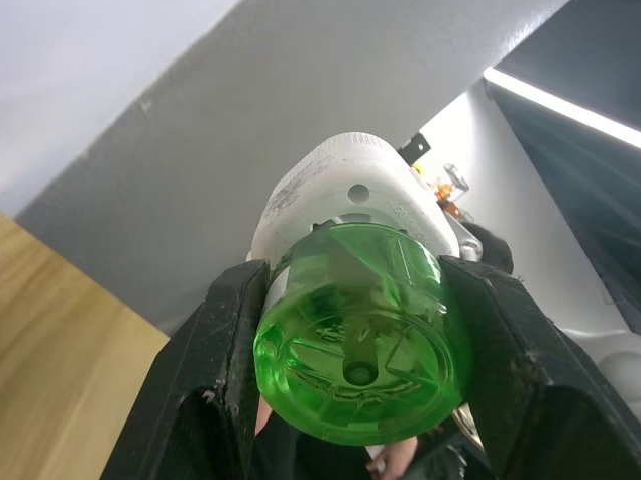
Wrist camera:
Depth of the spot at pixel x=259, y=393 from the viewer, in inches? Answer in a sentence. The depth of the spot at pixel x=259, y=393 is 3.5 in.
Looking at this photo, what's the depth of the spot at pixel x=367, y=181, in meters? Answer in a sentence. The spot at pixel x=367, y=181 has a depth from the camera of 0.106 m.
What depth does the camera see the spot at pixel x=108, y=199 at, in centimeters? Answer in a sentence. The depth of the spot at pixel x=108, y=199 is 63.0 cm.
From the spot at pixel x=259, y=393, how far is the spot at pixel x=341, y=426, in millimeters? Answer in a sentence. The vector from the spot at pixel x=259, y=393 to the spot at pixel x=341, y=426 has a length of 19 mm.
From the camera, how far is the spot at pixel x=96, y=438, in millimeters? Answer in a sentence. The spot at pixel x=96, y=438 lies at roughly 343 mm from the camera.
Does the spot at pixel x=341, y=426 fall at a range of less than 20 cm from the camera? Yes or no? Yes
